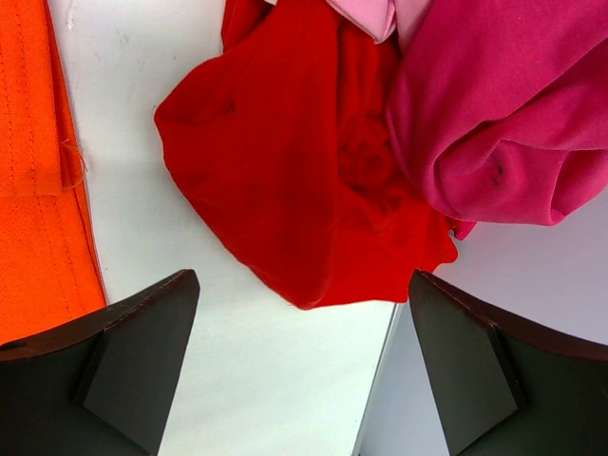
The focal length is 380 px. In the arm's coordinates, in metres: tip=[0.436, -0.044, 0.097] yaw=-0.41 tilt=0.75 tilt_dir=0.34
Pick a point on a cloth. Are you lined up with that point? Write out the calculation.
Cloth: at (273, 130)
Going straight down, the gripper lands at: (229, 226)
Error right in the image ≈ 0.014 m
Error up in the image ≈ 0.052 m
Image right, in the arm's axes = (cos(yaw), sin(yaw)) = (cos(-0.41), sin(-0.41)) = (0.917, -0.399)
Image up, in the arm's axes = (-sin(yaw), cos(yaw)) = (0.399, 0.917)
Move = error right · image right + error up · image up = 0.014 · (0.917, -0.399) + 0.052 · (0.399, 0.917) = (0.034, 0.042) m
New position = tip + move = (0.436, -0.044) + (0.034, 0.042) = (0.470, -0.002) m
Length of the move = √(0.034² + 0.042²) = 0.054 m
Lined up (within 0.02 m)? 0.054 ≥ 0.02, so no
